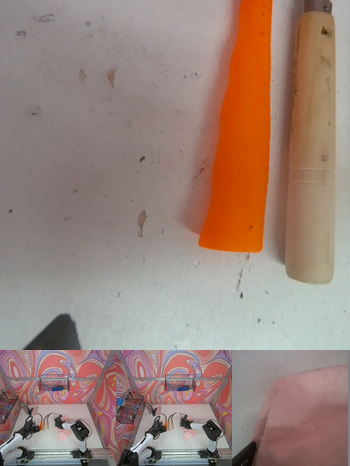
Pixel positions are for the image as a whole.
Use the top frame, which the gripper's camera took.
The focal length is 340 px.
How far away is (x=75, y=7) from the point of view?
0.495ft

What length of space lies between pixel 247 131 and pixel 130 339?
10.1cm

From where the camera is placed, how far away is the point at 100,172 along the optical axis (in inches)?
6.09

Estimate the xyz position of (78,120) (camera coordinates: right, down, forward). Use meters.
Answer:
(-0.041, -0.023, 0.152)

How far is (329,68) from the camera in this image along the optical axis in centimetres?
16.0

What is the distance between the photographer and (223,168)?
15.5cm

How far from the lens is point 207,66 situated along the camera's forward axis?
0.544ft

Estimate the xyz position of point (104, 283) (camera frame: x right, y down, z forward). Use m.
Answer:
(-0.029, 0.043, 0.156)

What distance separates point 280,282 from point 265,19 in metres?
0.127

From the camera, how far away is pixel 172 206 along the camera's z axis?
0.163 meters

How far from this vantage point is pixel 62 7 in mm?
150

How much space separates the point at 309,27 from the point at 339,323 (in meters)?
0.152

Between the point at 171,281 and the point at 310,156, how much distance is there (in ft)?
0.283

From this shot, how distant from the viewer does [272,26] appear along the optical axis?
0.571ft
